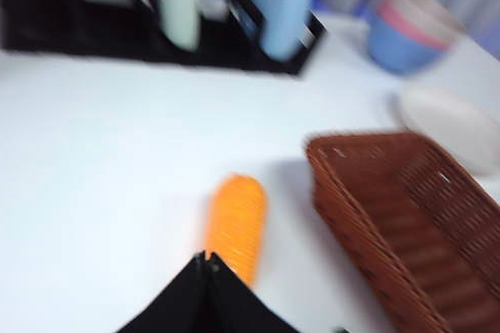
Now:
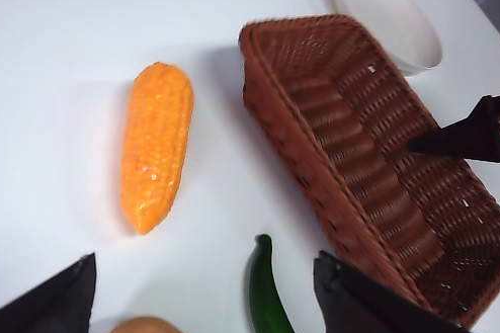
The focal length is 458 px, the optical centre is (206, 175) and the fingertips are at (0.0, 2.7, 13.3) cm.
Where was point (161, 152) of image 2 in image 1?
[238, 248]
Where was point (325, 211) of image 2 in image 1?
[391, 302]
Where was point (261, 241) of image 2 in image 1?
out of view
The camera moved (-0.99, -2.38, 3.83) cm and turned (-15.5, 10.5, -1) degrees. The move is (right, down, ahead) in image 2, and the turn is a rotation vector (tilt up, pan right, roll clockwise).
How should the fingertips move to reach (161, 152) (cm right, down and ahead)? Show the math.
Match in image 1: (238, 248)
Lens distortion: small
With the camera's turn undone = (238, 248) rotated by (15.5, -10.5, 1) degrees = (153, 123)
Disparity in y = 123 - 152 = -29 px
Pixels from centre = 123 - 175 = -52 px
Depth = (focal length · move down - pixels from centre · move ahead) / disparity = (458 · (-2.38) - (-52) · 3.83) / (-29) = (-1090.04 - (-199.16)) / (-29) = -890.88 / (-29) = 30.7 cm
Right of the camera = (x - centre x) · depth / focal length = (161 - 206) · 30.7 / 458 = -3.0 cm
Down from the camera = (y - centre y) · depth / focal length = (152 - 175) · 30.7 / 458 = -1.5 cm
From the fingertips = (right, down, depth) - fingertips = (-3.0, -1.5, 30.7) - (0.0, 2.7, 13.3) = (-3.0, -4.2, 17.4) cm
If I closed now, would that point be between the fingertips? no
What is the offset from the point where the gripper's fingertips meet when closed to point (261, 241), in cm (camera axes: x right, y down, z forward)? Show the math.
Match in image 1: out of view, so can't triangulate
Depth by eye ≈ 36.0 cm
Right of the camera = (x - centre x) · depth / focal length = (261 - 206) · 36.0 / 458 = 4.3 cm
Down from the camera = (y - centre y) · depth / focal length = (241 - 175) · 36.0 / 458 = 5.2 cm
From the fingertips = (right, down, depth) - fingertips = (4.3, 5.2, 36.0) - (0.0, 2.7, 13.3) = (4.3, 2.5, 22.7) cm
If I closed now, would that point be between the fingertips? no
